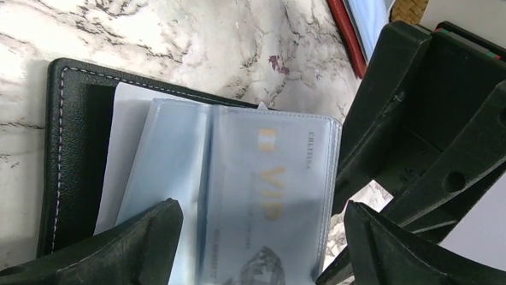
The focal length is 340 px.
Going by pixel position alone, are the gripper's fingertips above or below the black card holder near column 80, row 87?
below

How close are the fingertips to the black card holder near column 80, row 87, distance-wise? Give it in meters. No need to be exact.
0.08

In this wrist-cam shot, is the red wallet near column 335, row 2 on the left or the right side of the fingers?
right

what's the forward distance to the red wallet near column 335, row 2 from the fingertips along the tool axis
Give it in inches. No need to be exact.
7

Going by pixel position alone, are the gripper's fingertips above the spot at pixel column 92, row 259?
yes

